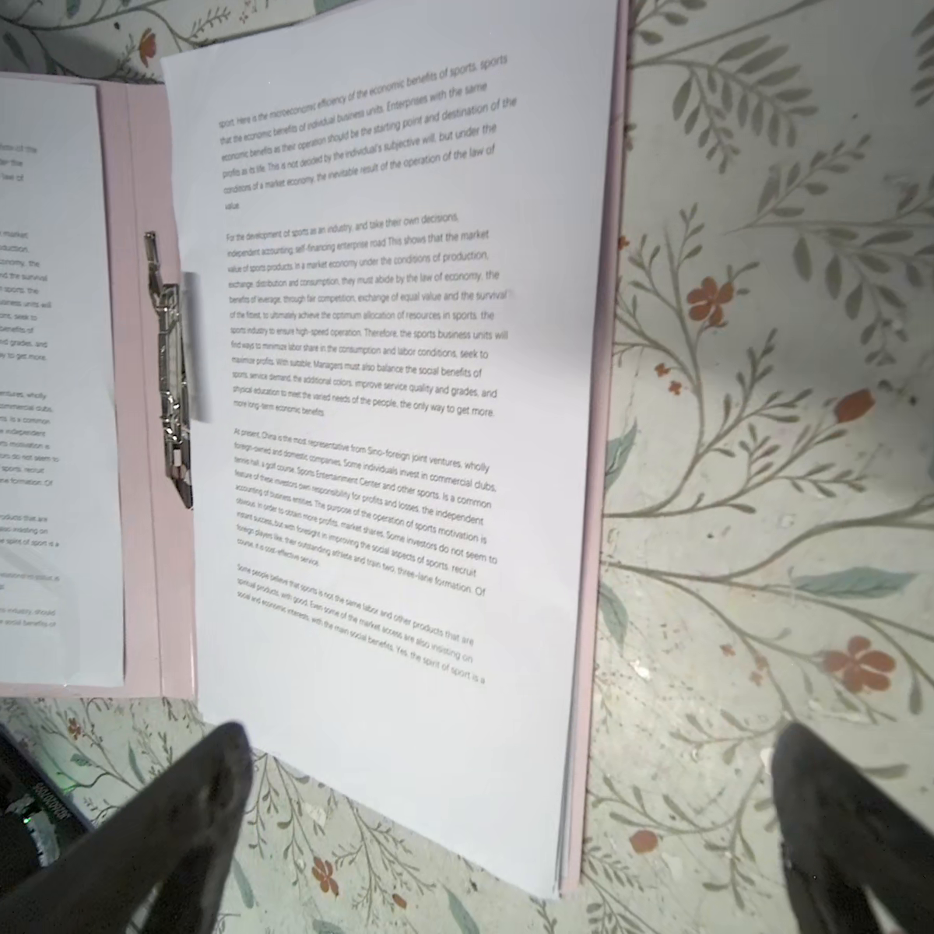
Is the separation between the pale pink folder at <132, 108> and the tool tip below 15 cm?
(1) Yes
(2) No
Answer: 2
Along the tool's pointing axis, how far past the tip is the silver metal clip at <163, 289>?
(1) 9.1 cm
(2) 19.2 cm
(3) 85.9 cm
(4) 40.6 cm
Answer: 2
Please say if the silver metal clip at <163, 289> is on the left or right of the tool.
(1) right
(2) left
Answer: 2
